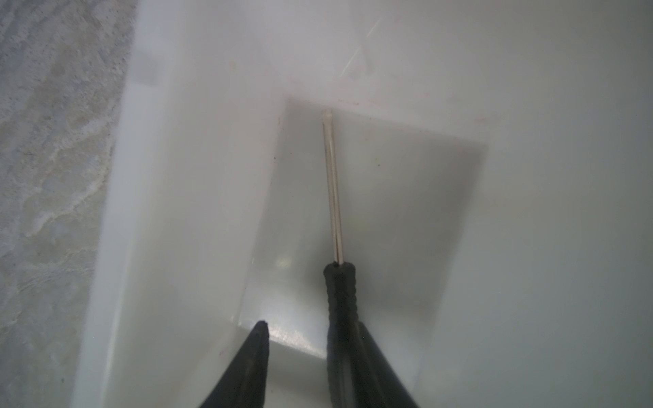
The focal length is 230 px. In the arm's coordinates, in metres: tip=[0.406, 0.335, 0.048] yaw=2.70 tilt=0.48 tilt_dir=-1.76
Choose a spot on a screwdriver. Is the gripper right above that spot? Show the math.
Screwdriver: at (340, 293)
Going straight down, the gripper lands at: (325, 303)
Error right in the picture ≈ 0.009 m
Error up in the picture ≈ 0.012 m
Picture right, in the arm's axes = (cos(yaw), sin(yaw)) = (cos(2.70), sin(2.70)) = (-0.904, 0.427)
Picture up, in the arm's axes = (-sin(yaw), cos(yaw)) = (-0.427, -0.904)
Move = error right × picture right + error up × picture up = 0.009 × (-0.904, 0.427) + 0.012 × (-0.427, -0.904) = (-0.013, -0.007) m
Goal = tip + move = (0.406, 0.335) + (-0.013, -0.007) = (0.393, 0.328) m
Length of the move = √((-0.013)² + (-0.007)²) = 0.015 m
Lined up (within 0.02 m)? 0.015 < 0.02, so yes
